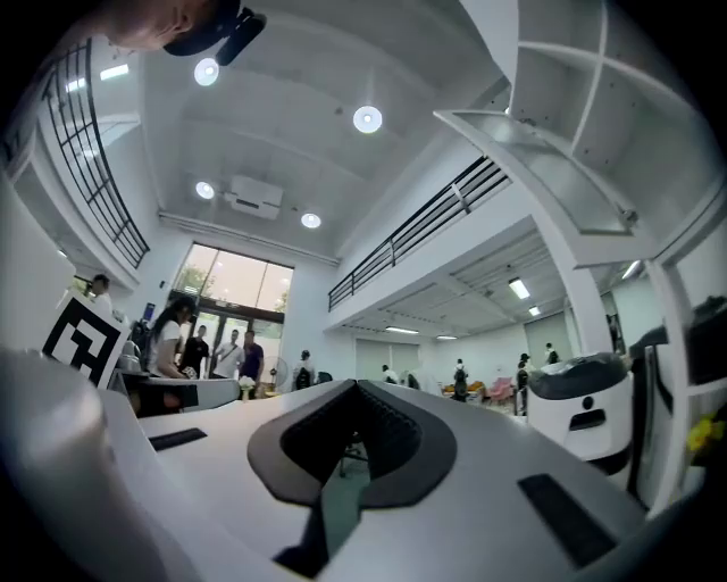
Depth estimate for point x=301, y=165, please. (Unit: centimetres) About 394.2 centimetres.
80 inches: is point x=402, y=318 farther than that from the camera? Yes
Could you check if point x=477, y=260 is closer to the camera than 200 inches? Yes
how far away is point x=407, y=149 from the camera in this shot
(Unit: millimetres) Roughly 3270 millimetres from the viewpoint.
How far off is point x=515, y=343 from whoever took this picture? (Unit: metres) Close to 4.764 metres.
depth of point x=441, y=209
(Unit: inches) About 98.6 inches.
